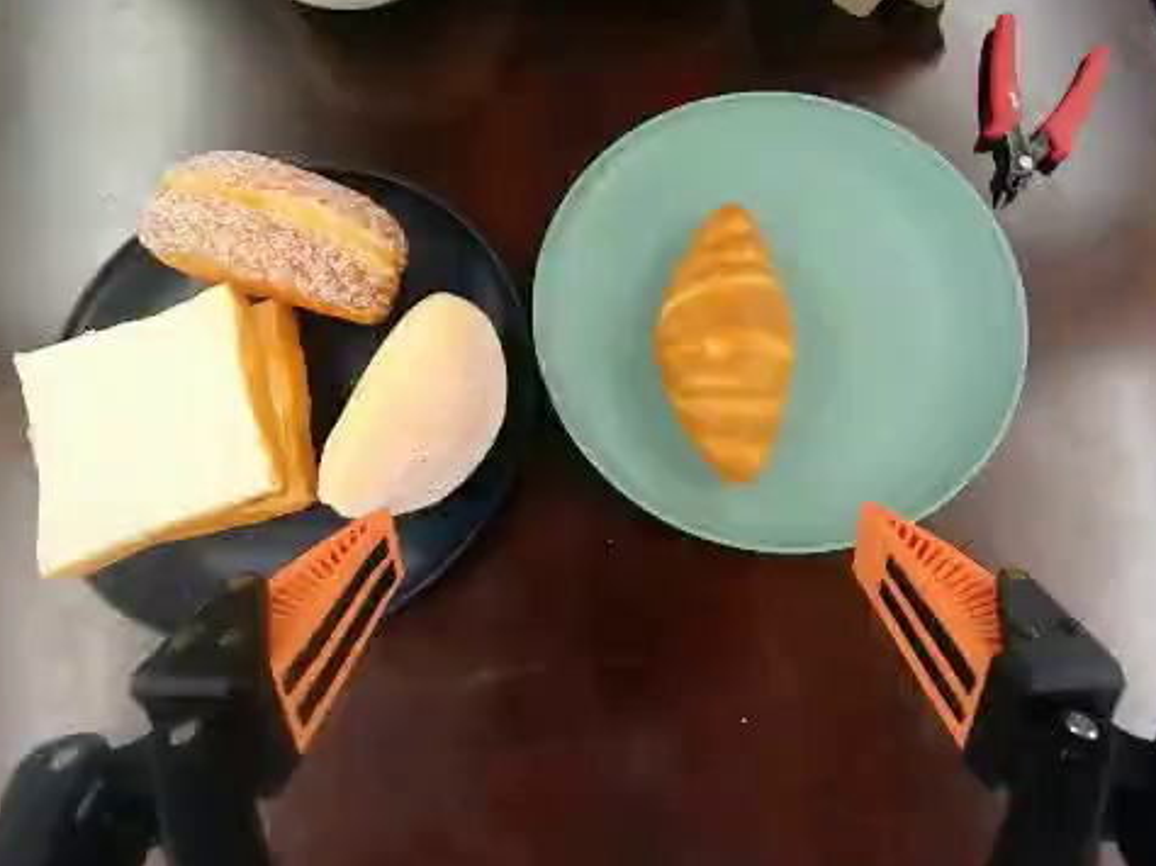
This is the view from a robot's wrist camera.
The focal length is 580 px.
If the photo were rotated 360 degrees, which side would the sugared bun end up on, left or right?
Left
Does moving the croissant a short way to the right in the image take it farther from the sugared bun?
Yes
Does the black plate at [156, 585] come before or after the image centre in a left-to-right scan?
Before
Someone directly in front of the camera, looking back at it, wants to face the black plate at [156, 585]. Should they turn right or left?
Right
If you need the longer item, which of the croissant or the green plate at [899, 273] should you not choose?
The croissant
Could a hand that only just wraps around the croissant manage to wrap around the green plate at [899, 273]?
No
